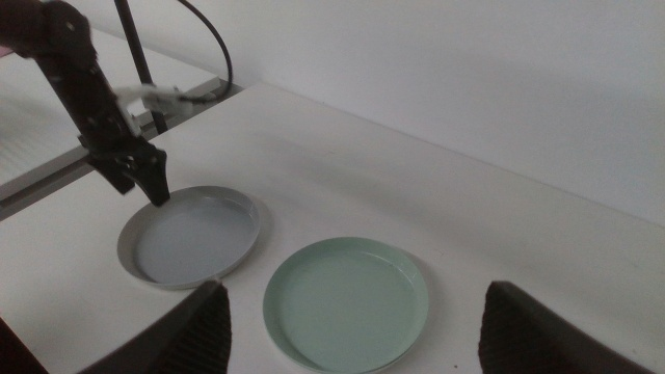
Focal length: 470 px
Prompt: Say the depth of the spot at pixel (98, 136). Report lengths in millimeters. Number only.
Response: 535

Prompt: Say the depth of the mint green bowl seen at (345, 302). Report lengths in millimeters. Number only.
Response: 539

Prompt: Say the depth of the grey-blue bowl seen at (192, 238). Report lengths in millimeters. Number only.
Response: 640

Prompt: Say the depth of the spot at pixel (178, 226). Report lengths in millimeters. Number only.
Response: 659

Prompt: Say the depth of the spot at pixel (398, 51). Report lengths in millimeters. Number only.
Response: 730

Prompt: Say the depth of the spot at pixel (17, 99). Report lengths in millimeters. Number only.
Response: 985

